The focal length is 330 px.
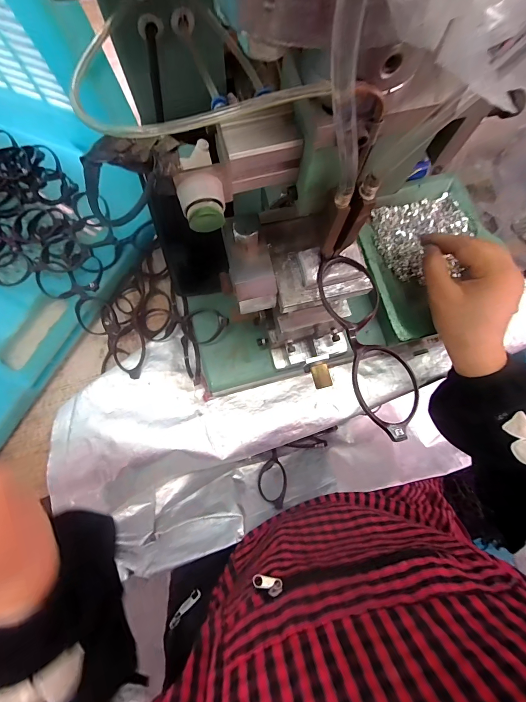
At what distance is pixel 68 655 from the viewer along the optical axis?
0.241m

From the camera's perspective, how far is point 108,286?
0.435m

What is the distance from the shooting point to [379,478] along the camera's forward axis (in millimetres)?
497

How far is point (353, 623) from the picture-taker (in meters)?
0.214

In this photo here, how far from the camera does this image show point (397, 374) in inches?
18.12

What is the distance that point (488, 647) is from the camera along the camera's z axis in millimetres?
183

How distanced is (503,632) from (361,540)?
130 millimetres

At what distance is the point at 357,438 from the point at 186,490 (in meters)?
0.281

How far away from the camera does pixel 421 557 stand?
25.5 cm

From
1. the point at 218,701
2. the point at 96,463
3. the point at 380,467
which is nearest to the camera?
the point at 218,701

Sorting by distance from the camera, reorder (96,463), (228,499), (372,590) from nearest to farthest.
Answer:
(372,590) → (96,463) → (228,499)

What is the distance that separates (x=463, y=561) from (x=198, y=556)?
0.953ft

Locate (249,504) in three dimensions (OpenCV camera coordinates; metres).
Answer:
(-0.017, 0.202, 0.438)

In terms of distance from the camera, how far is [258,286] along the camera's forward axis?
259mm

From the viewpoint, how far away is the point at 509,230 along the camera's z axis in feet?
2.075

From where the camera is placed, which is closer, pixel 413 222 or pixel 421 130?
pixel 421 130

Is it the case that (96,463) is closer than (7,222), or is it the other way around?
(96,463)

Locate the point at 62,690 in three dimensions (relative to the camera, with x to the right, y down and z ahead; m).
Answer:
(-0.142, 0.240, 0.235)

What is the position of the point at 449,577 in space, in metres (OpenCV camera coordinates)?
(0.131, 0.159, 0.234)

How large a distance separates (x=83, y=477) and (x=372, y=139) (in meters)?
0.436

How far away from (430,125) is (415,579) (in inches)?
10.99

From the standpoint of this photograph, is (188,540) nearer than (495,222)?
Yes

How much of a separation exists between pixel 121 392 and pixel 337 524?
29.4 cm
